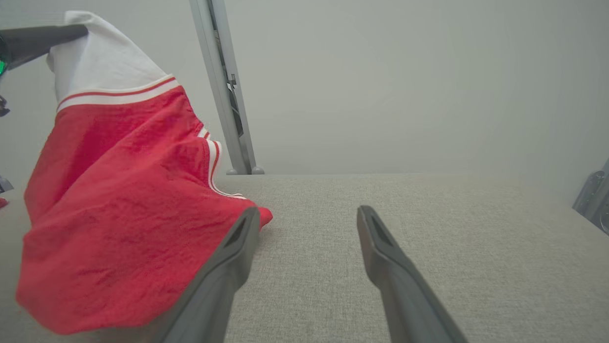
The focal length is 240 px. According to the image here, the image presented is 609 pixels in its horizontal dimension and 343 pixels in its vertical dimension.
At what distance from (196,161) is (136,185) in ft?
0.189

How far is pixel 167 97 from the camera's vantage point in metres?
0.268

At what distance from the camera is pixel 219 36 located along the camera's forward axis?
612 millimetres

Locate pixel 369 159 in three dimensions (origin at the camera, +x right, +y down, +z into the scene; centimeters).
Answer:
(18.5, -3.4, 69.6)

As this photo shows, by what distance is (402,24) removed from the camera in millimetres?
547

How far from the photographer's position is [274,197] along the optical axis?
1.131 ft

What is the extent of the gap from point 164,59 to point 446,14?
66.1cm

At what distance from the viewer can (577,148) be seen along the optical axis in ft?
1.972

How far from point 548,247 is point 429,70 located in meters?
0.466

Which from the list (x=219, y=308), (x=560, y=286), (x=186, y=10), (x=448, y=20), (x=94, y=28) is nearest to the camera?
(x=219, y=308)

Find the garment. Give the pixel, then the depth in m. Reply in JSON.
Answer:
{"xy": [127, 211], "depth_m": 0.175}

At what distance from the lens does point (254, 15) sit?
0.578m

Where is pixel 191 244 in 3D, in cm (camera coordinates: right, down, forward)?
(-9.1, 5.9, 19.2)

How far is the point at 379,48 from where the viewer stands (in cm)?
57.3

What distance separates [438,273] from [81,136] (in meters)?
0.347

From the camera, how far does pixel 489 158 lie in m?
0.648

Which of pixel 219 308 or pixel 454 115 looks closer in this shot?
pixel 219 308

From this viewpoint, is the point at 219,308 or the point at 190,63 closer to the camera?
the point at 219,308
